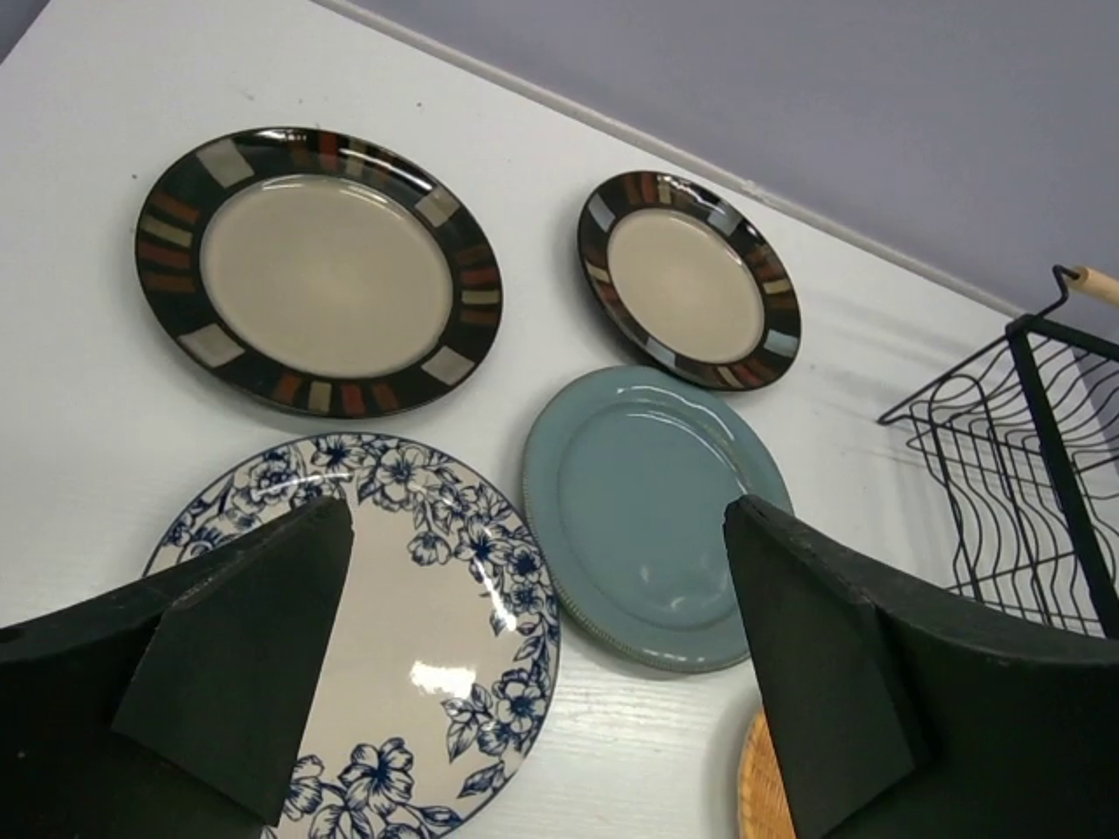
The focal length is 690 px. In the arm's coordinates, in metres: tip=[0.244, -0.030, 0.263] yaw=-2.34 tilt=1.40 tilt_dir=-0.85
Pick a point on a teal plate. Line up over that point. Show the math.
Teal plate: at (639, 458)
Where the gripper would land: (357, 673)
Gap right in the image ≈ 0.177 m
Gap up in the image ≈ 0.156 m
Image right, in the arm's axes = (cos(yaw), sin(yaw)) = (cos(-2.34), sin(-2.34)) = (-0.696, -0.718)
Image up, in the arm's axes = (-sin(yaw), cos(yaw)) = (0.718, -0.696)
Move = gap right × image right + gap up × image up = 0.177 × (-0.696, -0.718) + 0.156 × (0.718, -0.696) = (-0.011, -0.236) m
New position = tip + move = (0.244, -0.030) + (-0.011, -0.236) = (0.233, -0.266) m
Length of the move = √((-0.011)² + (-0.236)²) = 0.236 m
Lined up already (within 0.02 m)? 0.236 ≥ 0.02, so no
